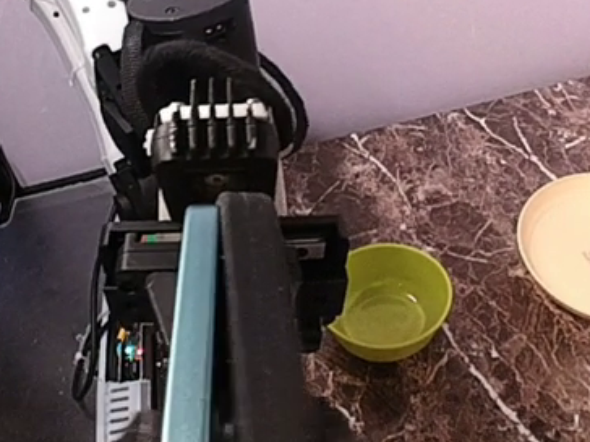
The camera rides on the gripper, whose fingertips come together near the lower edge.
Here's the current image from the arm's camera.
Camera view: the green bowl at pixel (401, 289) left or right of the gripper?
Right.
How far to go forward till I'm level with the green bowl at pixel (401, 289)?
317 millimetres.
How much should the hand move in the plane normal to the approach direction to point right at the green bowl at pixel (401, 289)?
Right: 148 millimetres, down: 231 millimetres.
